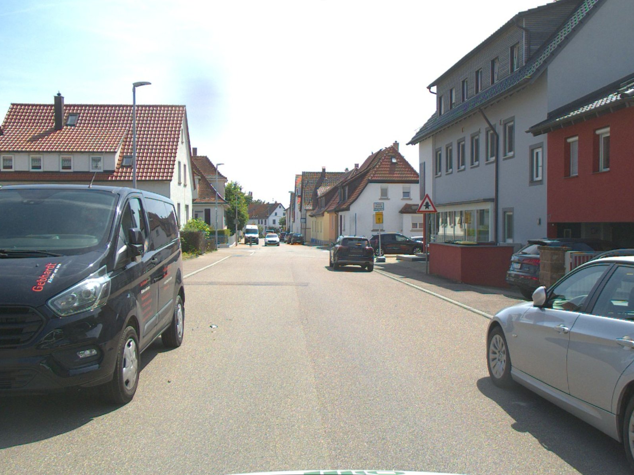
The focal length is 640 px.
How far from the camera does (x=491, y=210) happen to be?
84.8ft

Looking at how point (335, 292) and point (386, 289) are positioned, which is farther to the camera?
point (386, 289)

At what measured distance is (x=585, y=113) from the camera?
1732cm

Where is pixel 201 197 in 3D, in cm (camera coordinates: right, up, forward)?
(-1211, 404, 6741)

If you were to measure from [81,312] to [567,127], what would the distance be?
17610mm

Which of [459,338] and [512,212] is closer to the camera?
[459,338]

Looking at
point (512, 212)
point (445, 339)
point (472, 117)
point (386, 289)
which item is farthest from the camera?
point (472, 117)

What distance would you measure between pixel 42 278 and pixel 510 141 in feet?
72.7

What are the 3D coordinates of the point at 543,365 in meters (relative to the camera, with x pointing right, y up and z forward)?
(2.01, -1.09, 5.66)

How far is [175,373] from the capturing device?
7.02 metres

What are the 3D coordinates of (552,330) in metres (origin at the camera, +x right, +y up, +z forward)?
(2.02, -0.76, 5.48)

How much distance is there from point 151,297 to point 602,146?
1553 cm

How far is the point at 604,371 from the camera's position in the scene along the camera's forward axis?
4.60 m

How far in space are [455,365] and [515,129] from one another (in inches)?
702

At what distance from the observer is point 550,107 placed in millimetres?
20821

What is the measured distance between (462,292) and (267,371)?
1151 centimetres

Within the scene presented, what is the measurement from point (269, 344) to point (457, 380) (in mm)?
2882

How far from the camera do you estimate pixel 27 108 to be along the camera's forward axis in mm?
43062

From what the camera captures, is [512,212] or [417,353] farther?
[512,212]

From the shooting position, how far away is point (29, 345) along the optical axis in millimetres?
4841

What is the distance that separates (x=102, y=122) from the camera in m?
42.6

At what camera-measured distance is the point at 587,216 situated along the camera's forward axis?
18562 millimetres

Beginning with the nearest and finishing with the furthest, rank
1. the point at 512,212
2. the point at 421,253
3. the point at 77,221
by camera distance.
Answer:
the point at 77,221
the point at 512,212
the point at 421,253
